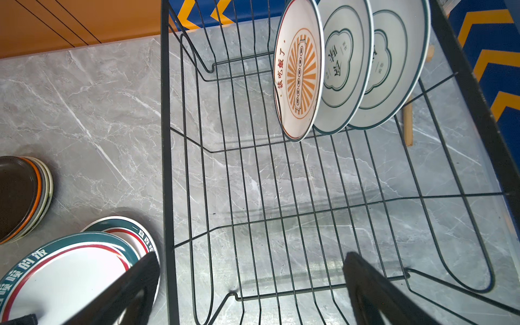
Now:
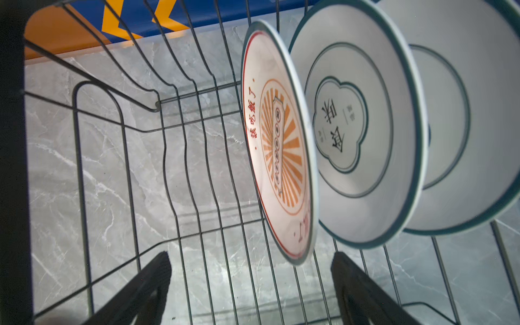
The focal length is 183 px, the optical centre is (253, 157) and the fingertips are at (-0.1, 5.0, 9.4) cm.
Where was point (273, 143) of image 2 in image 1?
[296, 73]
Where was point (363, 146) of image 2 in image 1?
[351, 62]
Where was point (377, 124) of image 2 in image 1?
[357, 47]
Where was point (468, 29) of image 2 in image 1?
out of view
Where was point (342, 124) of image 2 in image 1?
[340, 57]
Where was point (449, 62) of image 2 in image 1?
[400, 12]
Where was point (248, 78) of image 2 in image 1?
[280, 41]
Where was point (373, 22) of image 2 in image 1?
out of view
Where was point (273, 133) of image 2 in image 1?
[296, 66]
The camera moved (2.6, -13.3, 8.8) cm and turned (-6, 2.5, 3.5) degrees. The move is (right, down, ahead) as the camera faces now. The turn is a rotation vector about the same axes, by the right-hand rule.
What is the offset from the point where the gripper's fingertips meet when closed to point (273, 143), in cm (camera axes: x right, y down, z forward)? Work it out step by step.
In image 1: (296, 73)
Lens distortion: small, but non-square pixels can throw off triangulation
Depth by eye ≈ 15.8 cm
Right of the camera = (x - centre x) × depth / focal length = (273 - 253) × 15.8 / 183 = 1.7 cm
Down from the camera = (y - centre y) × depth / focal length = (143 - 157) × 15.8 / 183 = -1.2 cm
Offset = (right, down, depth) - fingertips = (1.7, -1.2, 15.8) - (-0.1, 5.0, 9.4) = (1.8, -6.2, 6.4) cm
Between the fingers? no
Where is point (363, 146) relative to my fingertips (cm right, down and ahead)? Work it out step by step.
In image 1: (351, 62)
Lens distortion: small, but non-square pixels can throw off triangulation
Depth by eye ≈ 12.4 cm
Right of the camera = (x - centre x) × depth / focal length = (363 - 253) × 12.4 / 183 = 7.5 cm
Down from the camera = (y - centre y) × depth / focal length = (146 - 157) × 12.4 / 183 = -0.7 cm
Offset = (right, down, depth) - fingertips = (7.5, -0.7, 12.4) - (-0.1, 5.0, 9.4) = (7.6, -5.7, 3.0) cm
Between the fingers? no
